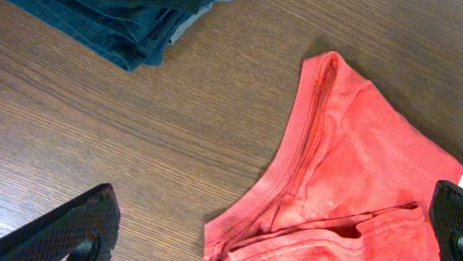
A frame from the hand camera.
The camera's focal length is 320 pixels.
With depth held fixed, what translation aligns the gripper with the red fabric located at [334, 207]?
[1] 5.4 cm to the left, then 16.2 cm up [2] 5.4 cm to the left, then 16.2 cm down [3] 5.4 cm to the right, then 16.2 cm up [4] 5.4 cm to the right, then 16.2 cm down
4
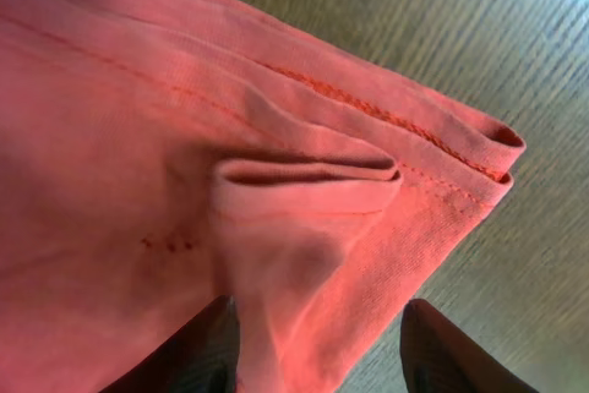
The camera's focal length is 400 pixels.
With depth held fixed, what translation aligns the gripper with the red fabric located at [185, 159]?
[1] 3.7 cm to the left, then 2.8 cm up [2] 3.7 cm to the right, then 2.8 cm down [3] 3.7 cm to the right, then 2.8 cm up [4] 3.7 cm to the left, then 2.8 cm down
1
